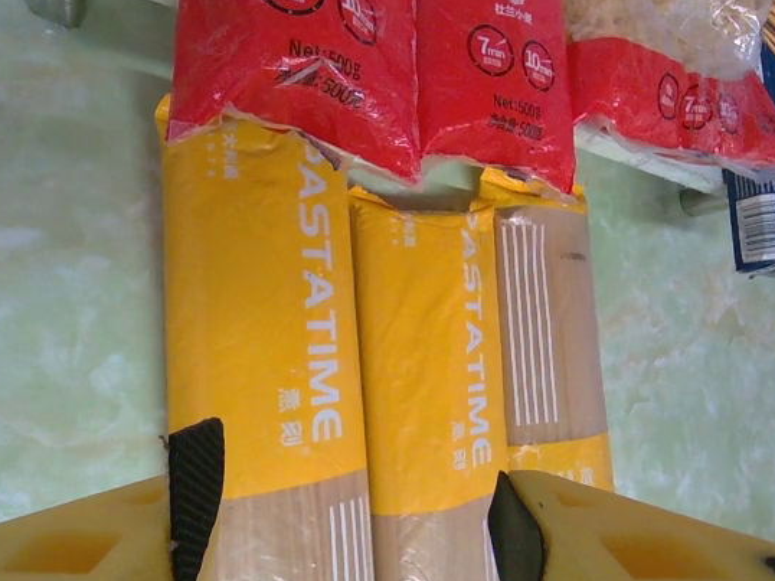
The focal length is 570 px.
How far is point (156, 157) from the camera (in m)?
0.234
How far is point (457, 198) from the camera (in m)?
0.314
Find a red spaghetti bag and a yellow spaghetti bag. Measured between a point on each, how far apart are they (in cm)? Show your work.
Red spaghetti bag: pixel (297, 36), depth ≈ 15.8 cm
Yellow spaghetti bag: pixel (258, 264), depth ≈ 22.2 cm
Gap across the image ≈ 6.5 cm
Depth gap = 22.2 − 15.8 = 6.4 cm
Distance = √(gap across the image² + depth gap²) = √(6.5² + 6.4²) = 9.1 cm
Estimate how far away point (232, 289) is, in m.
0.216
